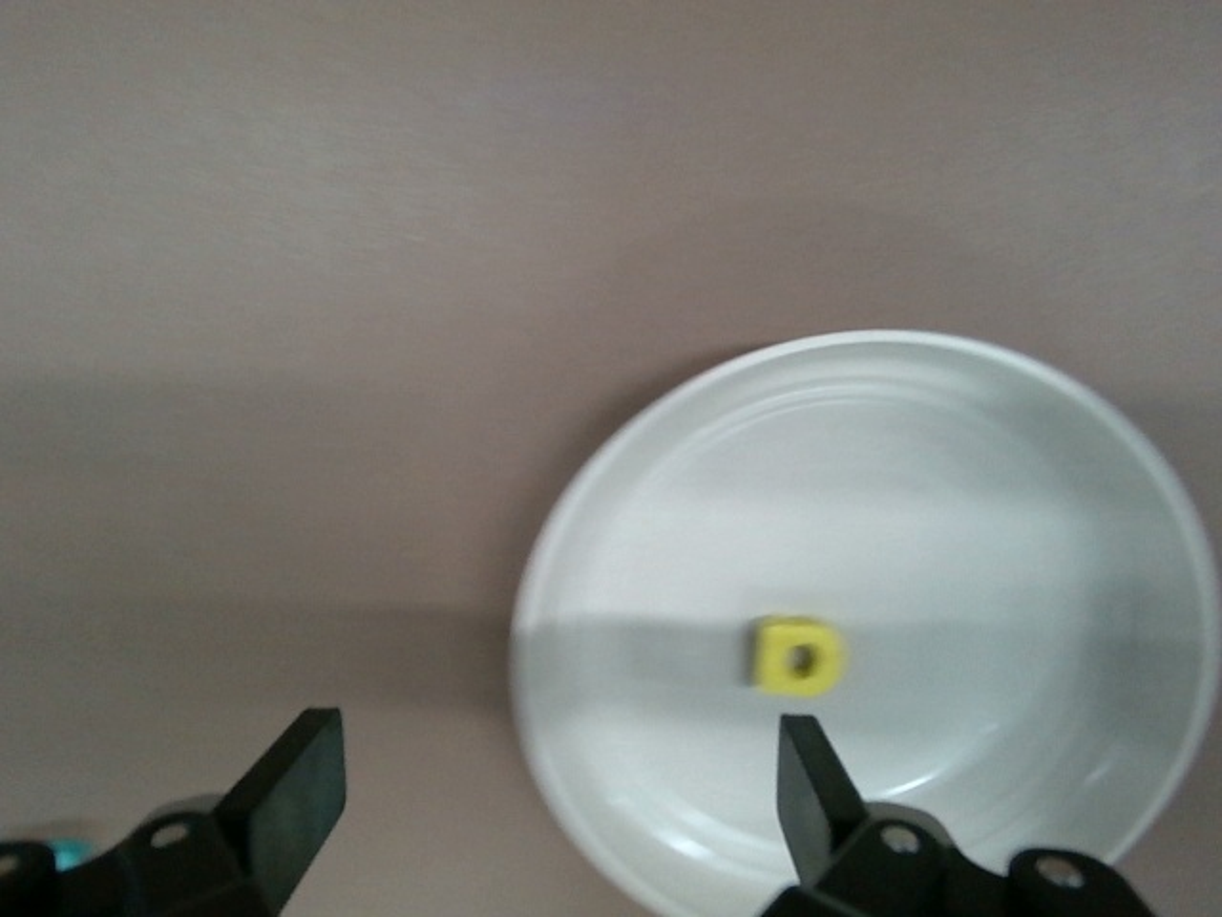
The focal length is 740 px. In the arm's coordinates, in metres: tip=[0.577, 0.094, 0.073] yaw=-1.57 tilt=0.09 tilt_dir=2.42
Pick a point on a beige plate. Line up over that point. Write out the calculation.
Beige plate: pixel (631, 575)
Going straight down, the gripper lands at: (591, 618)
Gap right in the picture ~ 0.012 m
Gap up in the picture ~ 0.012 m
Picture right, in the arm's axes = (cos(yaw), sin(yaw)) = (cos(-1.57), sin(-1.57)) = (0.001, -1.000)
Picture up, in the arm's axes = (-sin(yaw), cos(yaw)) = (1.000, 0.001)
Move = gap right * picture right + gap up * picture up = 0.012 * (0.001, -1.000) + 0.012 * (1.000, 0.001) = (0.012, -0.012) m
New position = tip + move = (0.577, 0.094) + (0.012, -0.012) = (0.589, 0.082) m
Distance to move = sqrt(0.012**2 + (-0.012)**2) = 0.017 m
Lined up before the move (within 0.02 m)? 0.017 < 0.02, so yes
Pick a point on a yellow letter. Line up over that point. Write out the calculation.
Yellow letter: pixel (795, 658)
Going straight down, the gripper lands at: (591, 618)
Gap right in the picture ~ 0.064 m
Gap up in the picture ~ -0.016 m
Picture right, in the arm's axes = (cos(yaw), sin(yaw)) = (cos(-1.57), sin(-1.57)) = (0.001, -1.000)
Picture up, in the arm's axes = (-sin(yaw), cos(yaw)) = (1.000, 0.001)
Move = gap right * picture right + gap up * picture up = 0.064 * (0.001, -1.000) + (-0.016) * (1.000, 0.001) = (-0.016, -0.064) m
New position = tip + move = (0.577, 0.094) + (-0.016, -0.064) = (0.561, 0.030) m
Distance to move = sqrt((-0.016)**2 + (-0.064)**2) = 0.066 m
Lined up before the move (within 0.02 m)? 0.066 >= 0.02, so no
